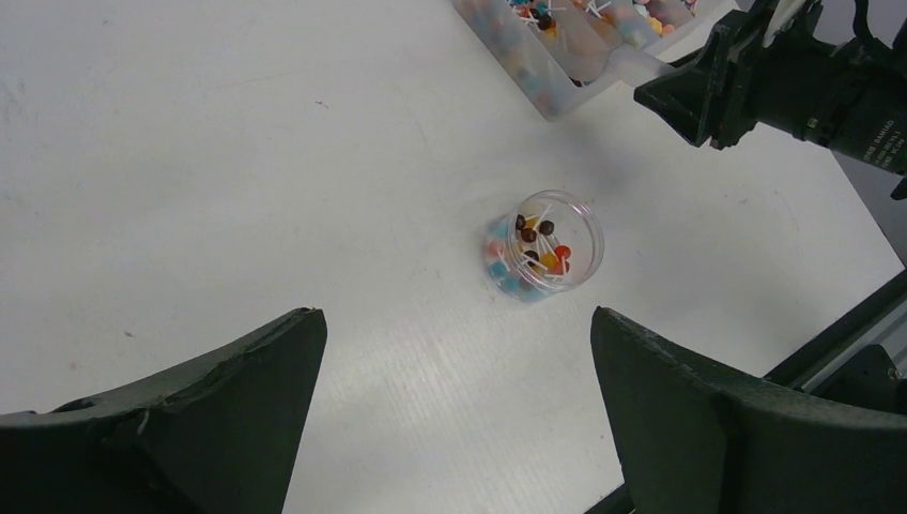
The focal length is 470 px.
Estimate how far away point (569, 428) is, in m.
0.393
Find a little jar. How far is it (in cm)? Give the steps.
Location: (546, 240)
Edge pixels: (495, 282), (593, 214)
Apparent span = sqrt((593 - 495)**2 + (282 - 214)**2) = 119 px
Actual span ~ 10.1 cm
Distance = focal length * actual span / apparent span = 470 * 10.1 / 119 = 39.9 cm
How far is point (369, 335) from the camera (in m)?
0.365
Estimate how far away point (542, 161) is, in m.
0.465
